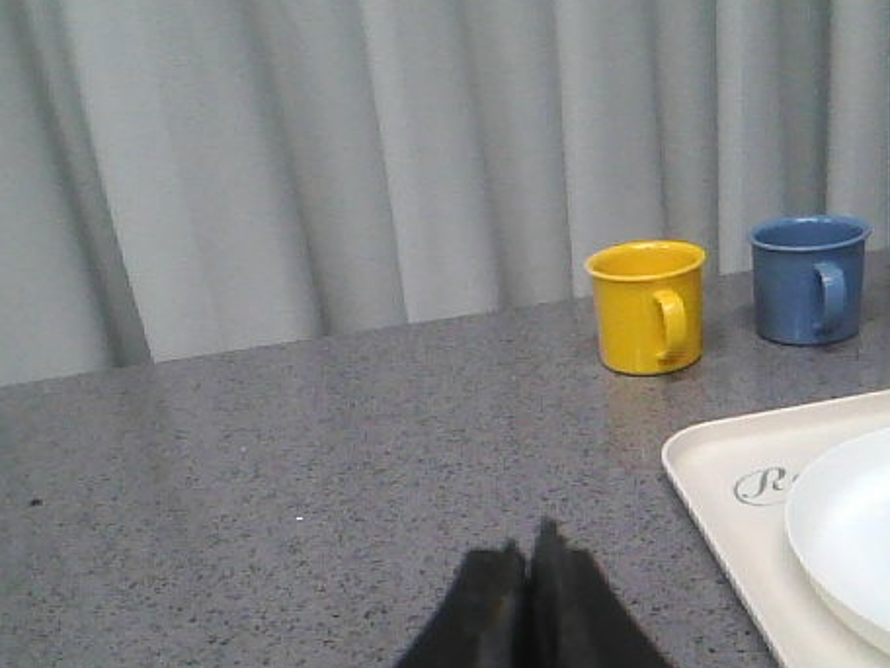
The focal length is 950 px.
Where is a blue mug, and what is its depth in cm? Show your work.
Location: (807, 256)
Opposite edges: (754, 280), (861, 280)
Apparent size = 861 - 754 = 107 px
Actual size: about 6.8 cm
Depth = focal length * actual size / apparent size = 950 * 6.8 / 107 = 60.4 cm
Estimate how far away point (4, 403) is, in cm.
71.0
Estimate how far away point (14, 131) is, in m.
0.67
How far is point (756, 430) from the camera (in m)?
0.52
